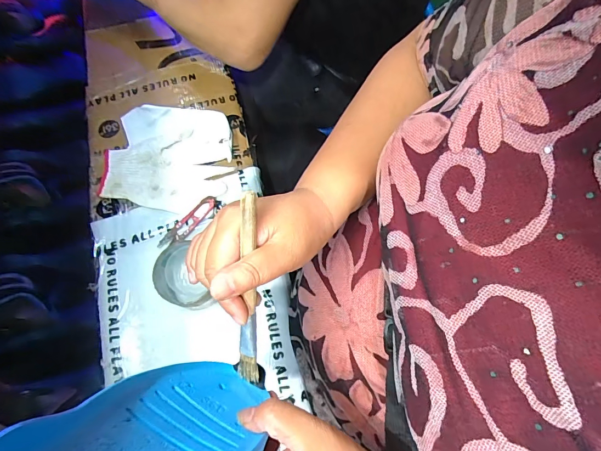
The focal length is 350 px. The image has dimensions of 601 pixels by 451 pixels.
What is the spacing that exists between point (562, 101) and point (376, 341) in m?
0.20

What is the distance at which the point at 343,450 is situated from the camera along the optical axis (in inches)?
9.05

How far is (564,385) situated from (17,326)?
24.34 inches

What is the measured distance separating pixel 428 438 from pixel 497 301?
0.275 feet

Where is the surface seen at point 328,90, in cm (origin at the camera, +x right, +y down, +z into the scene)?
(5.8, -28.3, 73.9)

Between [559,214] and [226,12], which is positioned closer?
[559,214]

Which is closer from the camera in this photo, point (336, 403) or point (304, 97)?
point (336, 403)

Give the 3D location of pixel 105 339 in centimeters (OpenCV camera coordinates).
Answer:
(-25.4, 14.9, 45.7)

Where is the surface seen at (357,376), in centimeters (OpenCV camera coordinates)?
(4.9, 13.0, 30.2)

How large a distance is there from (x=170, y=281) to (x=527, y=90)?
1.377 ft

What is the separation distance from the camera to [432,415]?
0.19 metres

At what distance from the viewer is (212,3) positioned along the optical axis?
0.47 m

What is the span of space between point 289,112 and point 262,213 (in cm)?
56.3

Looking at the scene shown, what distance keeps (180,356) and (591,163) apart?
0.47 meters

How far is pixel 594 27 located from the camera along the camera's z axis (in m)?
0.16

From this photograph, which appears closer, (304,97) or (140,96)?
(140,96)

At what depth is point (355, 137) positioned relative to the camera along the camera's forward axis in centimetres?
30.2

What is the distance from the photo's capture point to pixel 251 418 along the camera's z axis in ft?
0.78

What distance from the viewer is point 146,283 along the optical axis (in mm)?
487

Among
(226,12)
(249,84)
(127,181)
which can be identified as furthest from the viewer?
(249,84)

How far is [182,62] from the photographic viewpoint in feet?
2.03

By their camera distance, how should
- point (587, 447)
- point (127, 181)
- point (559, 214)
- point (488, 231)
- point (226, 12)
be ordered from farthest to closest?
point (127, 181) → point (226, 12) → point (488, 231) → point (559, 214) → point (587, 447)

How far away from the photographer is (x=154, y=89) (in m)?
0.60
